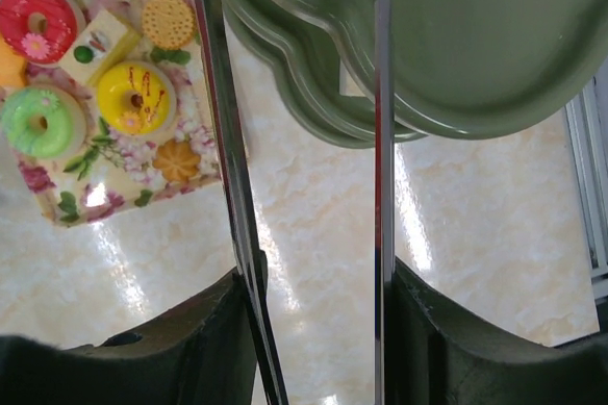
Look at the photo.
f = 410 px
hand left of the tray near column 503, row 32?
yes

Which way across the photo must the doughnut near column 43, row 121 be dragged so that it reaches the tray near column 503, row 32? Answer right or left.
right

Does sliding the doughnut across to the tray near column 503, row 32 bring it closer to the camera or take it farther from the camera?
closer

